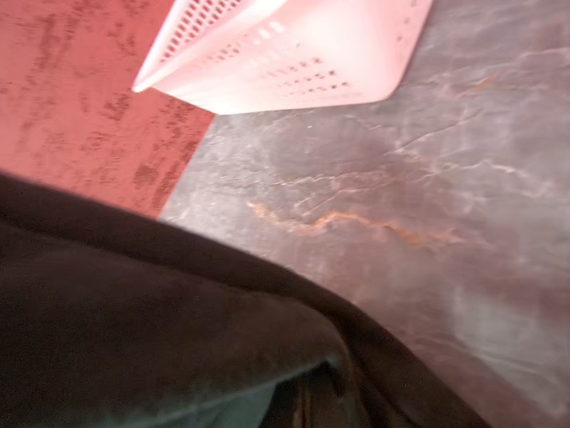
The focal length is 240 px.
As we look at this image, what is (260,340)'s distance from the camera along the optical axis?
0.168 ft

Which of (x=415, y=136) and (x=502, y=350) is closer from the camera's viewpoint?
(x=502, y=350)

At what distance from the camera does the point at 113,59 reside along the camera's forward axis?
13.85 inches

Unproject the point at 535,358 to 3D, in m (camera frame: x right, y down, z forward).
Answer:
(0.091, 0.049, 0.083)

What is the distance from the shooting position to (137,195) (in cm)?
43.9

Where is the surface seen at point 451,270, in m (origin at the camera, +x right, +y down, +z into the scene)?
(0.078, 0.025, 0.108)

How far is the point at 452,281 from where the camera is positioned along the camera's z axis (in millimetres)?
107

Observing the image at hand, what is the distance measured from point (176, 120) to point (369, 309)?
0.424m

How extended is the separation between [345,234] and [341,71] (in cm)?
9.2

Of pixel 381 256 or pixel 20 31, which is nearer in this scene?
pixel 381 256

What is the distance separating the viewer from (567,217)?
87 millimetres

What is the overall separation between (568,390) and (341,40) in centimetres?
15.9

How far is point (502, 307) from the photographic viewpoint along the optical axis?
0.093 metres

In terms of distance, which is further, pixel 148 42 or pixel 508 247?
pixel 148 42

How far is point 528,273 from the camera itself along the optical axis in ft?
0.295

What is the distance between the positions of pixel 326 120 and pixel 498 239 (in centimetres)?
14.6

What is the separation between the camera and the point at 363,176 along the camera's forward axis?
15.9 centimetres
